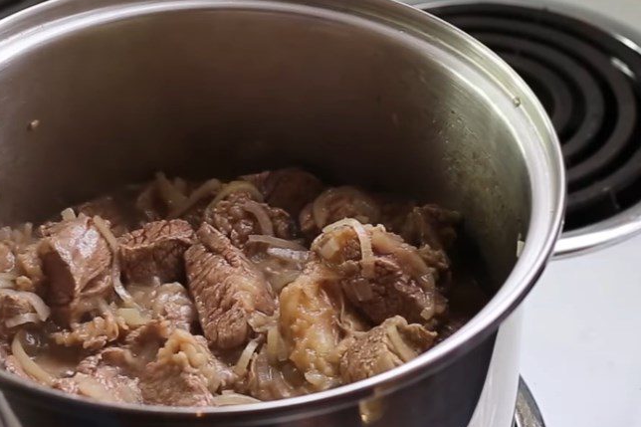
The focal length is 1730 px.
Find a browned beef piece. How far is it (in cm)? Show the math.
Position in the image: (382, 275)
Opposite edges: (320, 234), (443, 315)
Size in pixels = √((443 − 320)² + (315 − 234)²) = 147 px
Actual size ≈ 5.0 cm
Distance from the camera = focal length × actual size / size in pixels = 1730 × 5.0 / 147 = 58.8 cm
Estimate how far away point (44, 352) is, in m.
0.608
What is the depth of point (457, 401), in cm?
48.3
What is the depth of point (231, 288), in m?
0.599
